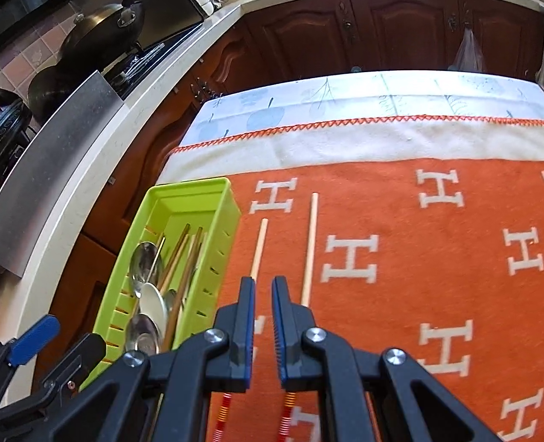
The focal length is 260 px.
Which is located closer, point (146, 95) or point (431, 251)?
point (431, 251)

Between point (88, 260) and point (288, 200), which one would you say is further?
point (88, 260)

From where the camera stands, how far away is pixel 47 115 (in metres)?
0.560

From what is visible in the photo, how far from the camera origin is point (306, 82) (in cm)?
39.2

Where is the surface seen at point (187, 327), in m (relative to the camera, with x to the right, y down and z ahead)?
(-0.067, 0.085, 0.188)

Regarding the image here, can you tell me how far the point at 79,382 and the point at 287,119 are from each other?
1.207 feet

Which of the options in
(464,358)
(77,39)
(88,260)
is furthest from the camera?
(77,39)

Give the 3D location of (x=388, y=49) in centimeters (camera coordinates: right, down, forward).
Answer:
(39.3, -56.0, 66.3)

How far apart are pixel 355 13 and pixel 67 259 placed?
933 millimetres

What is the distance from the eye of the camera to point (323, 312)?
0.652ft

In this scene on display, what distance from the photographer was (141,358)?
0.065 metres

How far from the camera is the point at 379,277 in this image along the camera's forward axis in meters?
0.197

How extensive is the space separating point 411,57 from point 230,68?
0.601 meters

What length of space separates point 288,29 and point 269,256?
2.642 ft

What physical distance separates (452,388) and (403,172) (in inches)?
8.07

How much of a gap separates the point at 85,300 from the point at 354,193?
0.392 m

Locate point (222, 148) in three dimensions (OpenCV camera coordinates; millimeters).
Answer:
(-68, -102, 353)

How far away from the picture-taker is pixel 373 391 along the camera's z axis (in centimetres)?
6.5

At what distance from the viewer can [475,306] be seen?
153mm

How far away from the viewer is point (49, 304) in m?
0.230

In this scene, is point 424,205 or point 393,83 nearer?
point 424,205

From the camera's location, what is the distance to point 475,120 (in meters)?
0.235

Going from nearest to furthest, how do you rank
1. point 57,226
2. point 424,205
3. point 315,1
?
point 424,205
point 57,226
point 315,1
